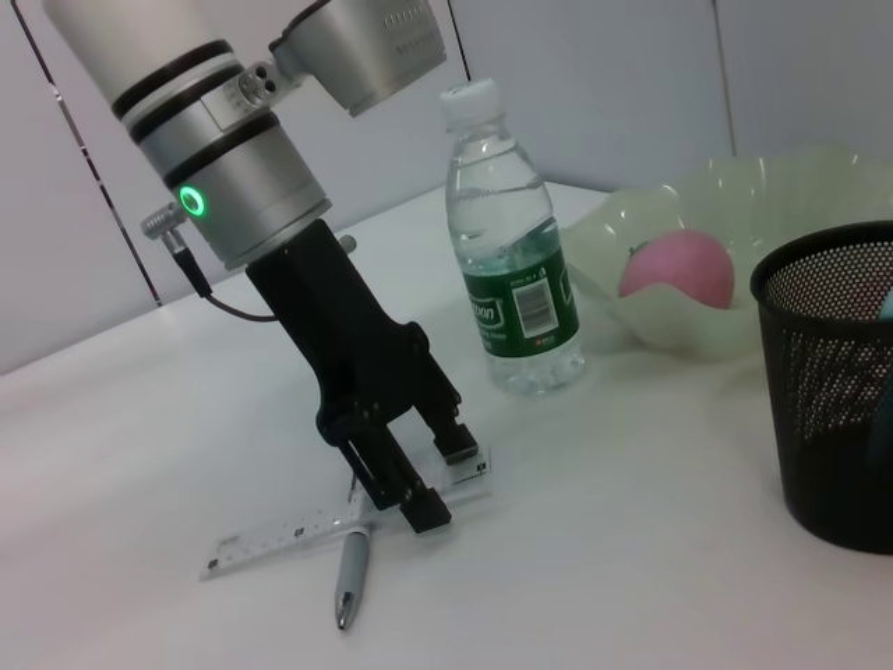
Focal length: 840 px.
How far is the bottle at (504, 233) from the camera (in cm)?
47.2
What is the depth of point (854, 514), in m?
0.325
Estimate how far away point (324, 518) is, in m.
0.447
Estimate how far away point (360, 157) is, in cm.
92.3
